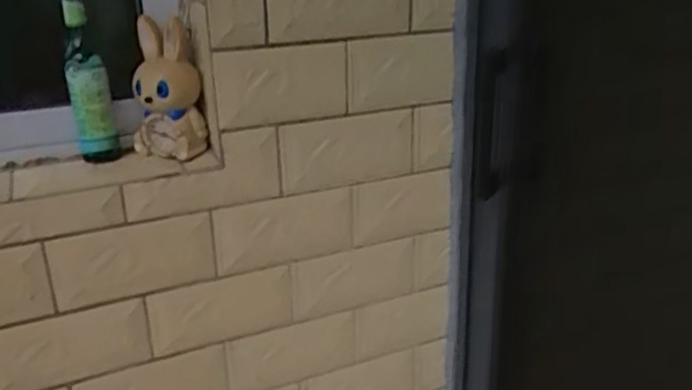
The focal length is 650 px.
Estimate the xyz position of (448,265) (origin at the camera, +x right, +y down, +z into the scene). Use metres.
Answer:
(0.169, 0.115, 1.072)

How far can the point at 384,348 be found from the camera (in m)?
1.068

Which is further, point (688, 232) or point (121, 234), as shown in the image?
point (688, 232)

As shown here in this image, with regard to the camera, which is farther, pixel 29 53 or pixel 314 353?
pixel 314 353

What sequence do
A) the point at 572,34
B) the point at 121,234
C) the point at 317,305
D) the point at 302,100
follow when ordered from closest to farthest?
the point at 572,34 → the point at 121,234 → the point at 302,100 → the point at 317,305

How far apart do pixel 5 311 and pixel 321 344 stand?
44.2 cm

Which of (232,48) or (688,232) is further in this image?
(688,232)

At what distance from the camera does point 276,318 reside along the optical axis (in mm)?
961

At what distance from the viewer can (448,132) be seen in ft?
3.244

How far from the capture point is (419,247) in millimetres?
1038

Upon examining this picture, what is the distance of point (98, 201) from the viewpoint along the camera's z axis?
0.796 meters

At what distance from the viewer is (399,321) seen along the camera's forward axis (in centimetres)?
106.2

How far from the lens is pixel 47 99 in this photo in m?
0.832

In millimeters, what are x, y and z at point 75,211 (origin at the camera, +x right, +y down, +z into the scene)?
(-323, 20, 787)

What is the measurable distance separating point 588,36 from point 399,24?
0.268m

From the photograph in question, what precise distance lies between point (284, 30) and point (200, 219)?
0.902 ft

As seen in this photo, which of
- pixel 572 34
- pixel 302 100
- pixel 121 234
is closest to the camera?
pixel 572 34

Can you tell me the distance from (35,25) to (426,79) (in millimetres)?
509

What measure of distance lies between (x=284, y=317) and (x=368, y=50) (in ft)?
1.324

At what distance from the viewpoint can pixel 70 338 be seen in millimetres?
819

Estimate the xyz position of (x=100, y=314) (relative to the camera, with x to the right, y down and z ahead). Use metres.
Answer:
(-0.309, 0.150, 0.829)

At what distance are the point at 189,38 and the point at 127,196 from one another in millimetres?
213

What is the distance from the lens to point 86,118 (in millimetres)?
836
